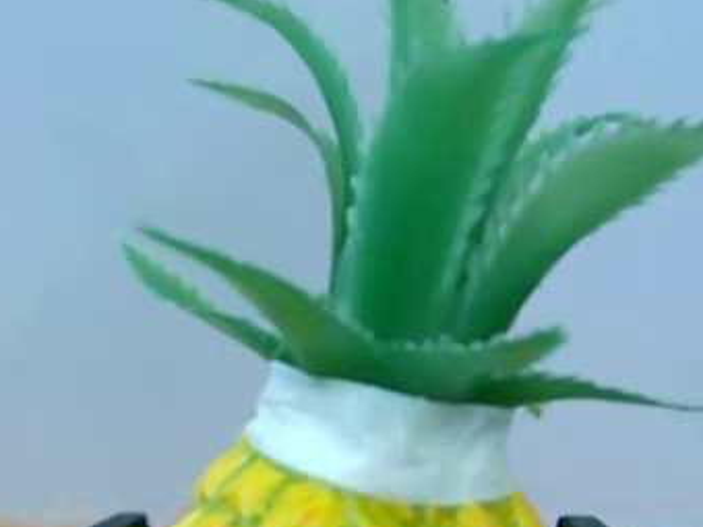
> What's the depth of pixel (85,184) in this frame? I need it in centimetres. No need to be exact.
~35 centimetres.
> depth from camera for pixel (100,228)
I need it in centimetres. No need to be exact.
~36 centimetres.
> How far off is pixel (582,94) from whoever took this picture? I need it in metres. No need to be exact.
~0.30 metres.
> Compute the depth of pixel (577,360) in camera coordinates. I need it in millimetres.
~363 millimetres.
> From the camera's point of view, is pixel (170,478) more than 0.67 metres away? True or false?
False.
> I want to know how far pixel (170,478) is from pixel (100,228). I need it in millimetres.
~157 millimetres.
